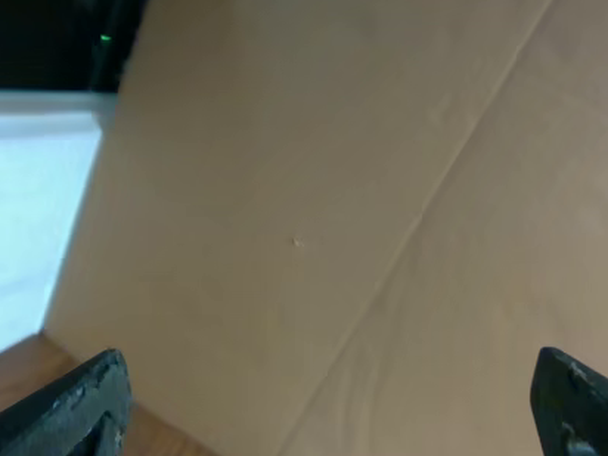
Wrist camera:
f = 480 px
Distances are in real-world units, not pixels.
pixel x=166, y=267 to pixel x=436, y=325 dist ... 35.2cm.
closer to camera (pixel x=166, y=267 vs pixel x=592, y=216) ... Pixel x=592, y=216.
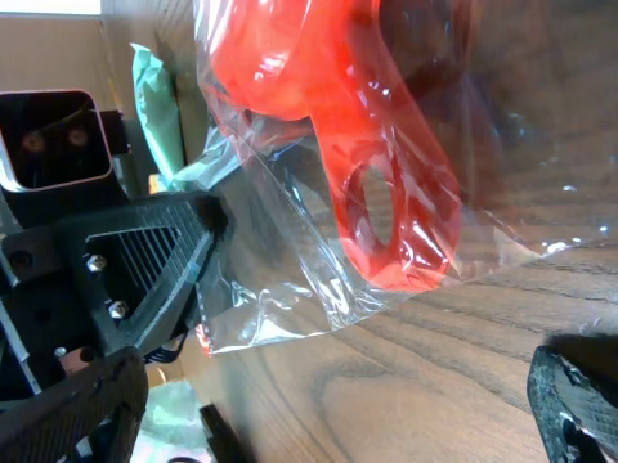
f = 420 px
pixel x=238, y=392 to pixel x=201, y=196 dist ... 34.6cm.
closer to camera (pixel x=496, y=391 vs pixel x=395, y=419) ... Pixel x=496, y=391.
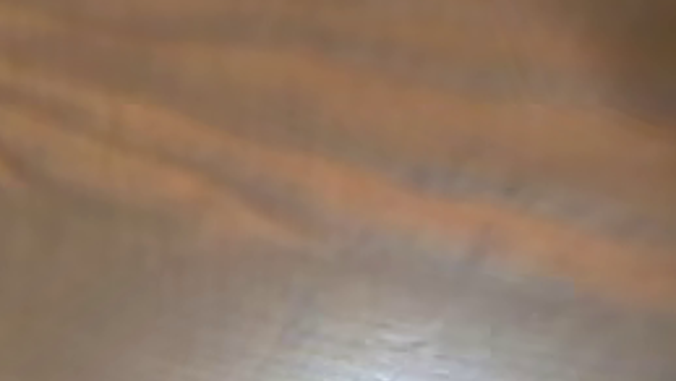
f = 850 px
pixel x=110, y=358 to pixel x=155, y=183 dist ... 5.5cm.
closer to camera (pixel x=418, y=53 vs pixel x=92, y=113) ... Pixel x=418, y=53.
